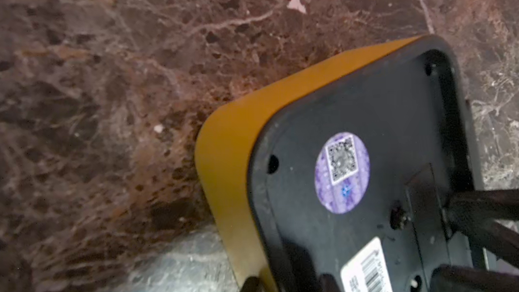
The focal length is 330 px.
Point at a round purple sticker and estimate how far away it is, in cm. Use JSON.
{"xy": [341, 168], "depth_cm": 10.0}
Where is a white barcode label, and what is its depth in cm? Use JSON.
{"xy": [364, 272], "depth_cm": 10.8}
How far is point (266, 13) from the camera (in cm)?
12.6
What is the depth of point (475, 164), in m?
0.14
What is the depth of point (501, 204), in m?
0.12
